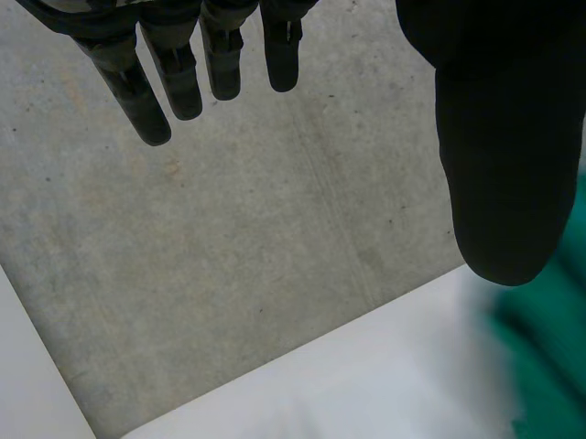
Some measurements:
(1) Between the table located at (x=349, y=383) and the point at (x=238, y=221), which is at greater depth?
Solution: The point at (x=238, y=221) sits farther back.
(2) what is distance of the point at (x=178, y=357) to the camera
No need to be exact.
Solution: 66 centimeters, roughly.
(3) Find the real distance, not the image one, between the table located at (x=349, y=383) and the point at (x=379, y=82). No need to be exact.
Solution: Roughly 55 centimeters in a straight line.
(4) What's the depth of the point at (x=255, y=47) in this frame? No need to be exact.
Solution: Approximately 65 centimeters.
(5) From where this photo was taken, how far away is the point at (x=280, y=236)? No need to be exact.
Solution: About 69 centimeters.
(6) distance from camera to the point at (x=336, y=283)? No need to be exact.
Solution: About 71 centimeters from the camera.
